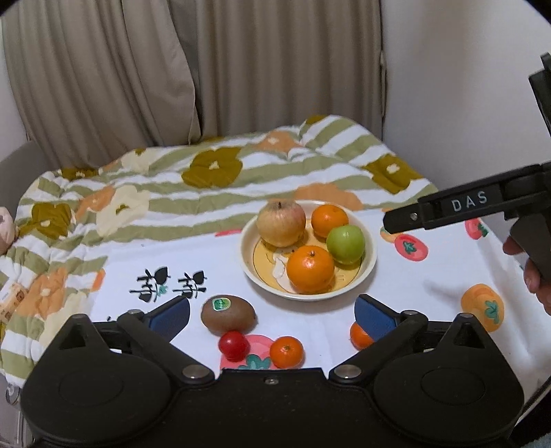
depth from camera for the surface at 351,108
I need it in centimeters.
129.9
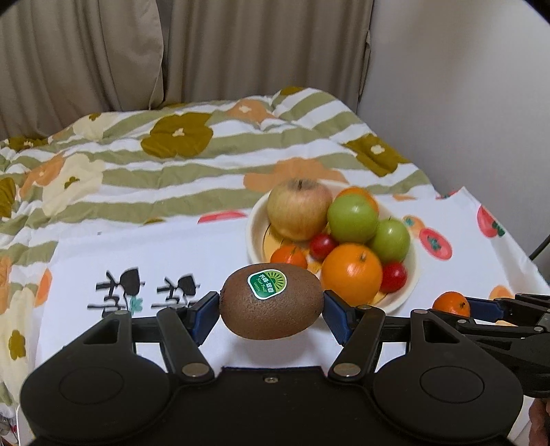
depth from camera for the surface at 456,289
I need it in centimeters.
27.1
